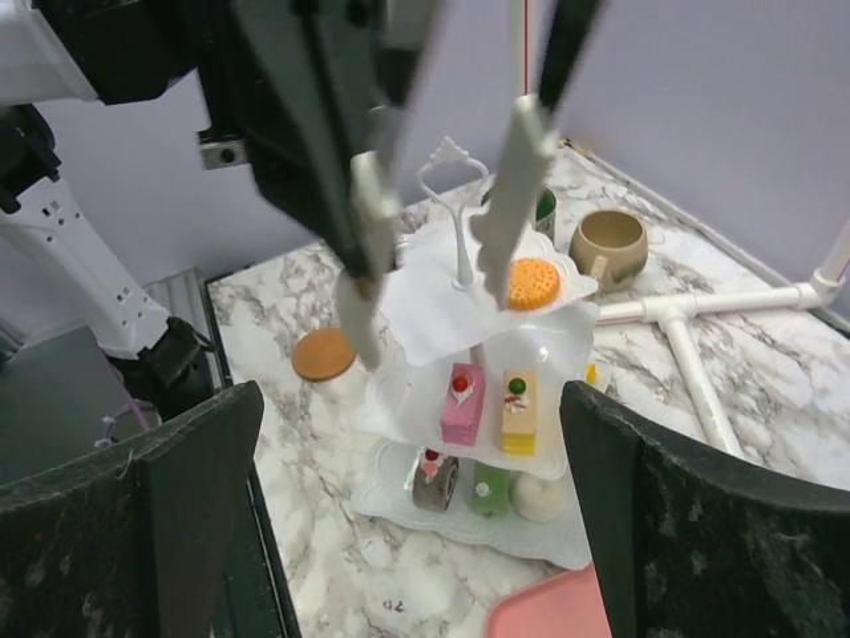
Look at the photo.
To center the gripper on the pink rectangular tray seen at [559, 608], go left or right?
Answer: Should be right.
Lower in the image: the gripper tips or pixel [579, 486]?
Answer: In the image, pixel [579, 486] appears lower than the gripper tips.
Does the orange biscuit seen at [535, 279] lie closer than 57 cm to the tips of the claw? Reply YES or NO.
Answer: YES
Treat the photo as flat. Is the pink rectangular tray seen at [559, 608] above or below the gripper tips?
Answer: The pink rectangular tray seen at [559, 608] appears below the gripper tips in the photo.
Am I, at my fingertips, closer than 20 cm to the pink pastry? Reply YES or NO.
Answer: NO
